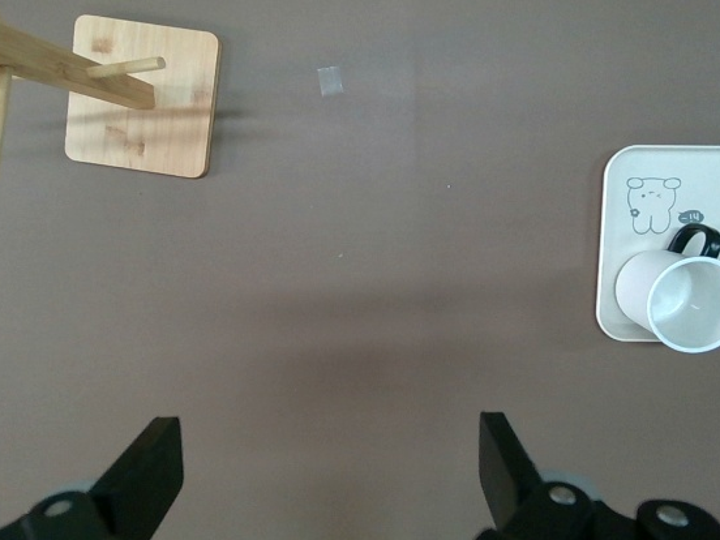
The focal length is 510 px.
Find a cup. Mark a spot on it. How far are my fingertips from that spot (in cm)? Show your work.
Where the fingertips would meet: at (333, 426), depth ≈ 16.4 cm
Cup: at (688, 300), depth ≈ 56.8 cm
Ahead = object depth - fingertip depth = 56.8 - 16.4 = 40.4 cm
Right of the fingertips ≈ 37.6 cm
Down from the fingertips ≈ 1.2 cm
Total distance = sqrt(ahead^2 + right^2 + down^2) = sqrt(40.4^2 + 37.6^2 + 1.2^2) = 55.2 cm
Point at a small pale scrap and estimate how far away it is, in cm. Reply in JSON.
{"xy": [330, 73], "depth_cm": 55.6}
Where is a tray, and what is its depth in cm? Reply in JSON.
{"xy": [719, 187], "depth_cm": 55.4}
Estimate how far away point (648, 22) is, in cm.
53.9
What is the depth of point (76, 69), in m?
0.41
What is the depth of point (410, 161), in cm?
56.3
